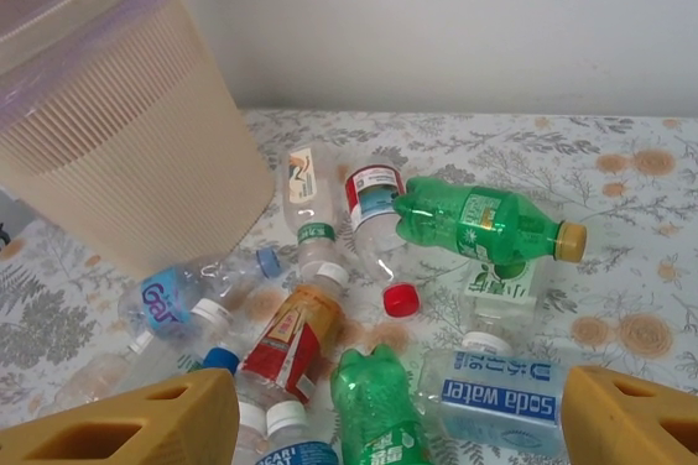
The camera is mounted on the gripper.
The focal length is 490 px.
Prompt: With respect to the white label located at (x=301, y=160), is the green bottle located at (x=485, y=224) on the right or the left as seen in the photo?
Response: right

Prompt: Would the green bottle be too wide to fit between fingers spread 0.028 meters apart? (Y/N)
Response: Y

